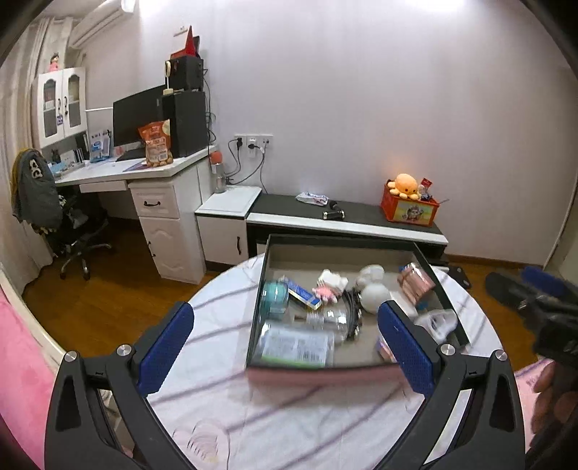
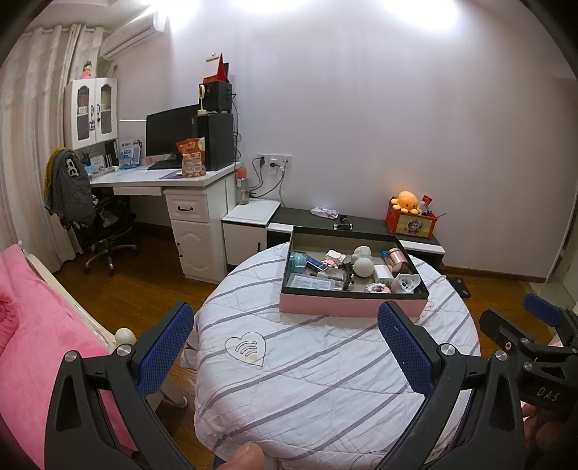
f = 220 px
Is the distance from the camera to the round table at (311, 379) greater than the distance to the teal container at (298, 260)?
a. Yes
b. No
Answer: b.
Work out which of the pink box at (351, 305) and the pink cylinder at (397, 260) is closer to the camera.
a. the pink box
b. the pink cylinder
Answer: a.
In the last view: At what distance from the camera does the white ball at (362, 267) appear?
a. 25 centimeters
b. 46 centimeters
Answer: b.
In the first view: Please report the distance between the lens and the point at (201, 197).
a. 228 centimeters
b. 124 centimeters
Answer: b.
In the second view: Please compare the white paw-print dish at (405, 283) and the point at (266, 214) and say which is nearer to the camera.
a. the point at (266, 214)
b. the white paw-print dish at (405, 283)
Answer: b.
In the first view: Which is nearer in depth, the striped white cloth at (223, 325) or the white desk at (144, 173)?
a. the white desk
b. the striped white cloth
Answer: b.
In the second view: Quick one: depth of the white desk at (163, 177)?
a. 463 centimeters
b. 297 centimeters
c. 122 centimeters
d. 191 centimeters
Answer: c.
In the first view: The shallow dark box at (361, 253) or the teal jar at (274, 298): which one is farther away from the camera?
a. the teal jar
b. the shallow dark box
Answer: b.
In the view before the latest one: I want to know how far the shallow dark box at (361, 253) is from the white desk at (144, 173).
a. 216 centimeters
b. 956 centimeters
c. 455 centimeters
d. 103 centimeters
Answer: d.
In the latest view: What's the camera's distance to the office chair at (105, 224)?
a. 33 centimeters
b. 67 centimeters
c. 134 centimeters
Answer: c.
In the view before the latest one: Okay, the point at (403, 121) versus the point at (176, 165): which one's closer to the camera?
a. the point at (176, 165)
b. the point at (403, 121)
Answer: a.
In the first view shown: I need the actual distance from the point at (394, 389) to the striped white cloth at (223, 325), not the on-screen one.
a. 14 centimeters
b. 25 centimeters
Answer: b.
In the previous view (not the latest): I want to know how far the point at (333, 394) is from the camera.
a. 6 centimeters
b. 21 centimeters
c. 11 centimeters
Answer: b.
